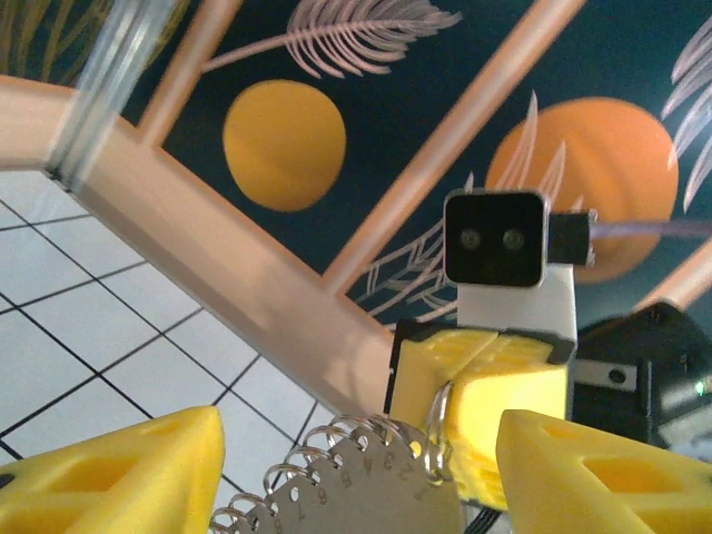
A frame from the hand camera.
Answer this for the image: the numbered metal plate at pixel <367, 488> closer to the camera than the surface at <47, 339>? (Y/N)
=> Y
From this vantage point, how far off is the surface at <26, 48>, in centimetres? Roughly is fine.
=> It's about 51 centimetres away.
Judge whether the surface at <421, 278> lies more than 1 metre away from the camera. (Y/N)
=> N
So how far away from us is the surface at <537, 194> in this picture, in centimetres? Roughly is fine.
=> Roughly 18 centimetres from the viewpoint.
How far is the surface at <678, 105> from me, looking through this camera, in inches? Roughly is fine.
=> The depth is 20 inches.
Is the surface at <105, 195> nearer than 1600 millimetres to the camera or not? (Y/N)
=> Y
